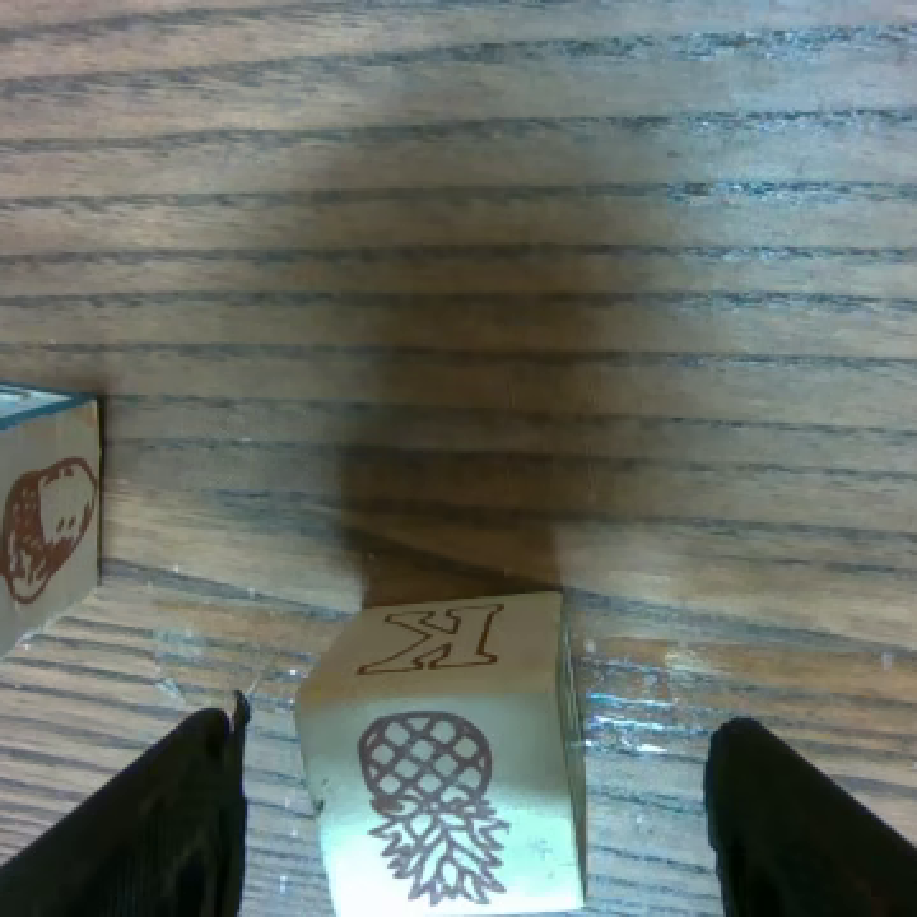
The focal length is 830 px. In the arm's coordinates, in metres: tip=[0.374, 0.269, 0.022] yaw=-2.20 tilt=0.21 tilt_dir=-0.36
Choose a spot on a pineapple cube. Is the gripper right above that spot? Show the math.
Pineapple cube: pixel (441, 757)
Spot straight below the gripper: (495, 758)
Error right in the image ≈ -0.006 m
Error up in the image ≈ 0.002 m
Image right, in the arm's axes = (cos(yaw), sin(yaw)) = (cos(-2.20), sin(-2.20)) = (-0.589, -0.808)
Image up, in the arm's axes = (-sin(yaw), cos(yaw)) = (0.808, -0.589)
Move = error right × image right + error up × image up = -0.006 × (-0.589, -0.808) + 0.002 × (0.808, -0.589) = (0.005, 0.004) m
Target = tip + move = (0.374, 0.269) + (0.005, 0.004) = (0.379, 0.273) m
Length of the move = √(0.005² + 0.004²) = 0.006 m
Lined up (within 0.02 m)? 0.006 < 0.02, so yes
